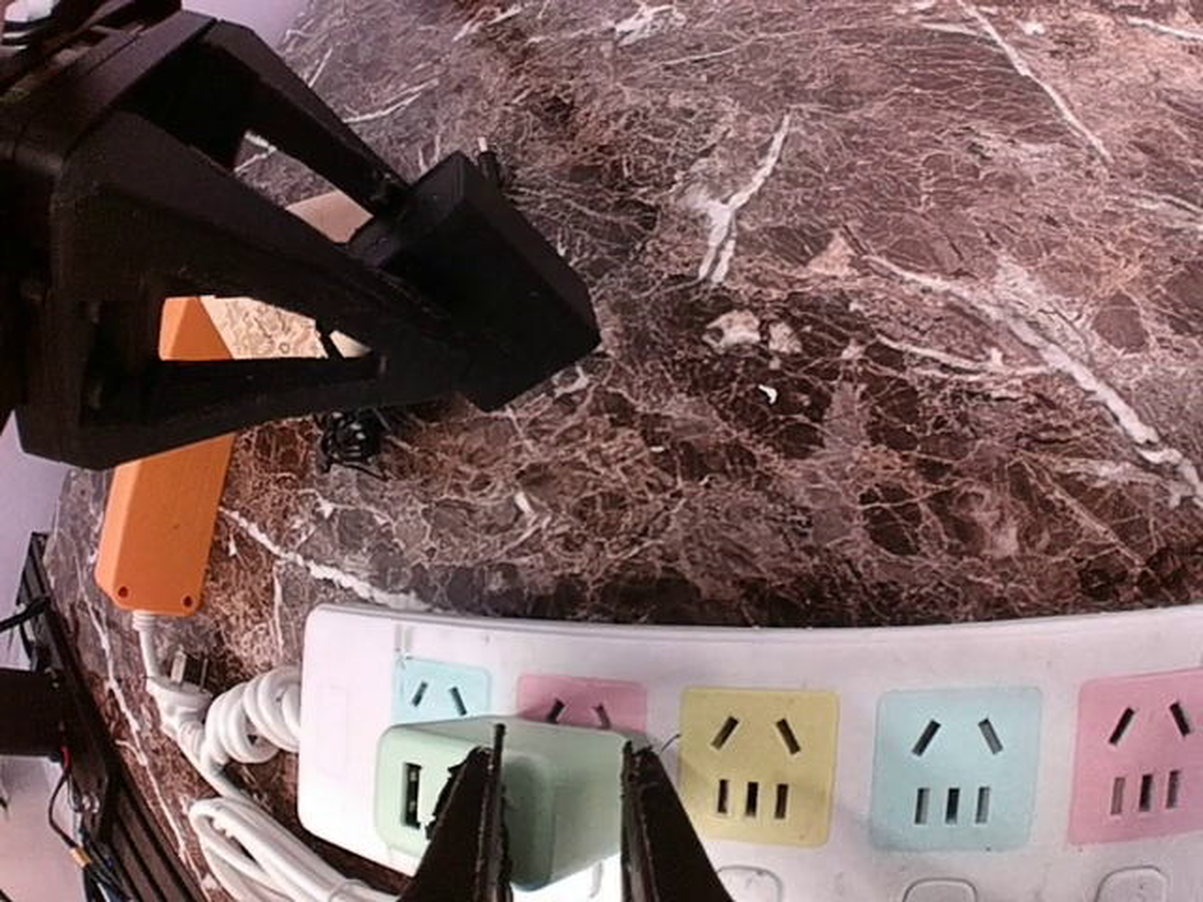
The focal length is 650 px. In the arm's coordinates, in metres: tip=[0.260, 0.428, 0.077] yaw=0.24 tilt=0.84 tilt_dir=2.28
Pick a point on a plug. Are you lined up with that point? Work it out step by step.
Plug: pixel (561, 771)
Where the gripper would land if it went straight down: (586, 779)
Gap right in the image ≈ -0.001 m
Gap up in the image ≈ 0.002 m
Image right, in the arm's axes = (cos(yaw), sin(yaw)) = (cos(0.24), sin(0.24)) = (0.971, 0.238)
Image up, in the arm's axes = (-sin(yaw), cos(yaw)) = (-0.238, 0.971)
Move = gap right × image right + gap up × image up = -0.001 × (0.971, 0.238) + 0.002 × (-0.238, 0.971) = (-0.001, 0.002) m
Target = tip + move = (0.260, 0.428) + (-0.001, 0.002) = (0.259, 0.430) m
Distance to move = √((-0.001)² + 0.002²) = 0.002 m
Lined up (within 0.02 m)? 0.002 < 0.02, so yes
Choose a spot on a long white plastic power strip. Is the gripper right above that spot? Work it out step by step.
Long white plastic power strip: pixel (1055, 656)
Where the gripper would land if it went straight down: (586, 779)
Gap right in the image ≈ 0.080 m
Gap up in the image ≈ 0.013 m
Image right, in the arm's axes = (cos(yaw), sin(yaw)) = (cos(0.24), sin(0.24)) = (0.971, 0.238)
Image up, in the arm's axes = (-sin(yaw), cos(yaw)) = (-0.238, 0.971)
Move = gap right × image right + gap up × image up = 0.080 × (0.971, 0.238) + 0.013 × (-0.238, 0.971) = (0.075, 0.032) m
Target = tip + move = (0.260, 0.428) + (0.075, 0.032) = (0.335, 0.460) m
Distance to move = √(0.075² + 0.032²) = 0.082 m
Lined up (within 0.02 m)? 0.082 ≥ 0.02, so no
